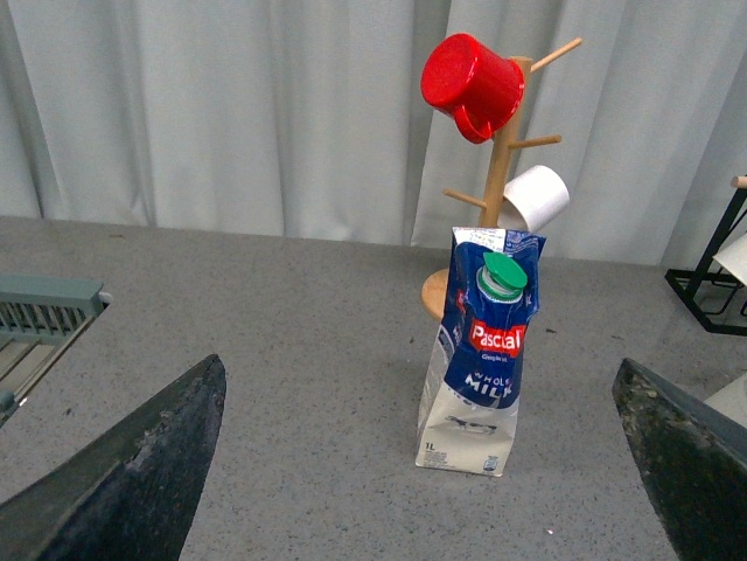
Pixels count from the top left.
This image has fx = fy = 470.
Input: Is the red cup at a distance of less than 800 millimeters from the tips of the gripper fingers? Yes or no?
Output: yes
